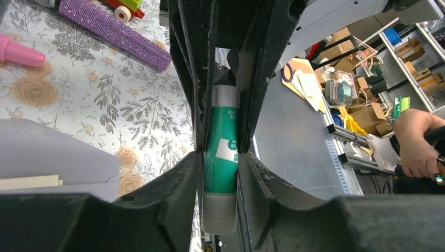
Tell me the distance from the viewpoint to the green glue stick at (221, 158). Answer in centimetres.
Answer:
About 12 centimetres.
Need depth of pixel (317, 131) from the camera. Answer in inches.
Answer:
About 29 inches.
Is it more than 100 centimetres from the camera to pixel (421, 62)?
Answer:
Yes.
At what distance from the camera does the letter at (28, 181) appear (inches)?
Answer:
About 10 inches.
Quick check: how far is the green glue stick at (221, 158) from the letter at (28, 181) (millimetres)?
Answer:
About 246 millimetres.
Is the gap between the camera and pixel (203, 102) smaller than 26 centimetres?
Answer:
Yes.
